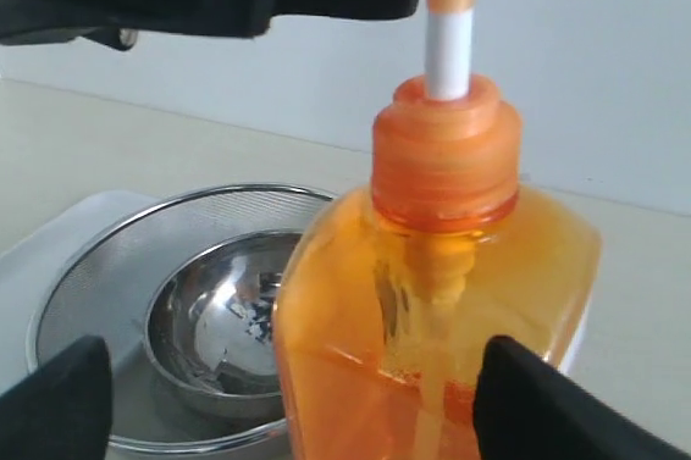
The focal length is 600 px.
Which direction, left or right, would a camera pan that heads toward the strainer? left
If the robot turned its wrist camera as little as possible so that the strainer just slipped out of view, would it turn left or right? right
